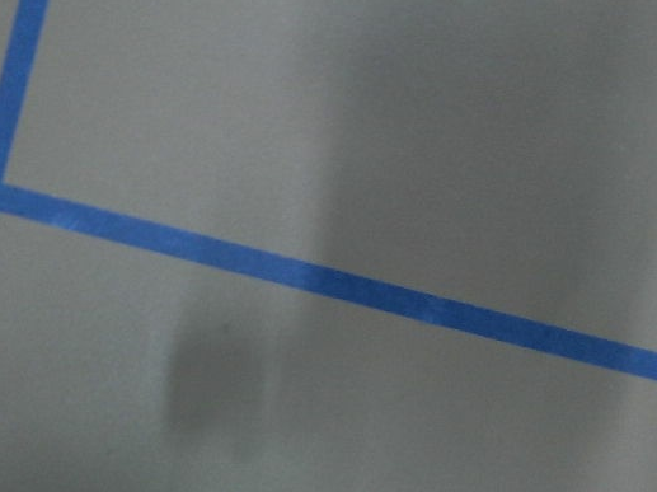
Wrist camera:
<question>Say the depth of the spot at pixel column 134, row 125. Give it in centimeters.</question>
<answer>Around 20.6 centimeters</answer>
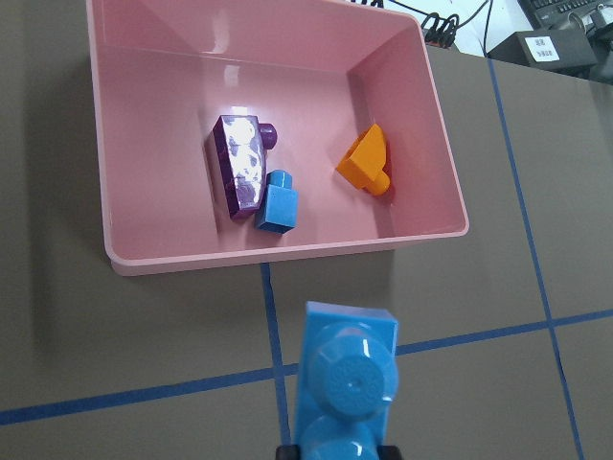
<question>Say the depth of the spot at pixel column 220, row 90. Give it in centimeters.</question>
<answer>Around 46.3 centimeters</answer>
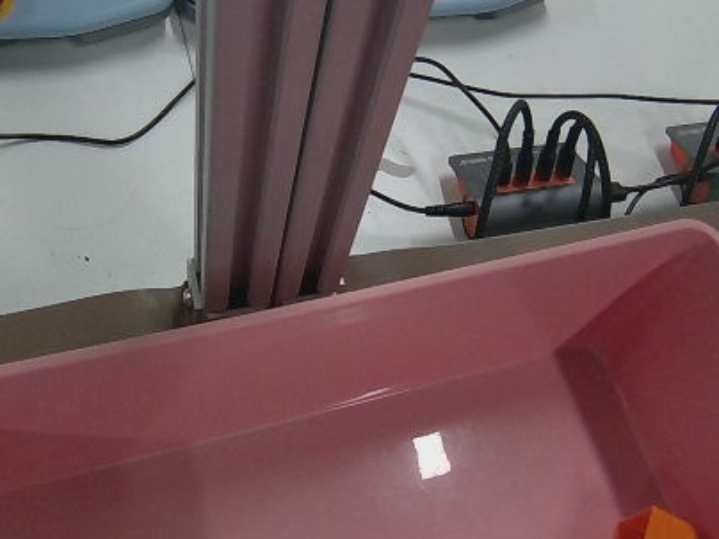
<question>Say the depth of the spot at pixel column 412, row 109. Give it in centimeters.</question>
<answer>Around 61.0 centimeters</answer>
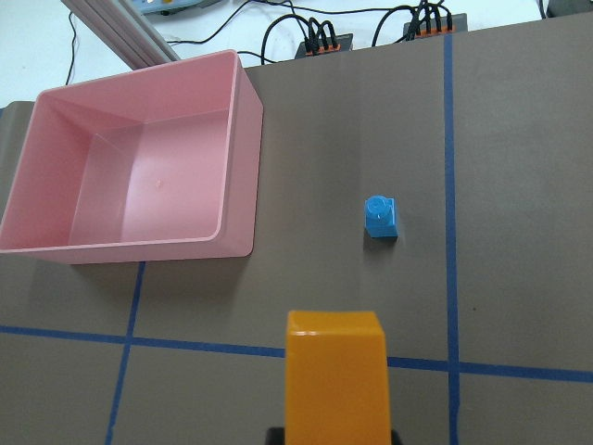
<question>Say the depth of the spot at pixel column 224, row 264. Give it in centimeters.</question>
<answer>Around 53.9 centimeters</answer>
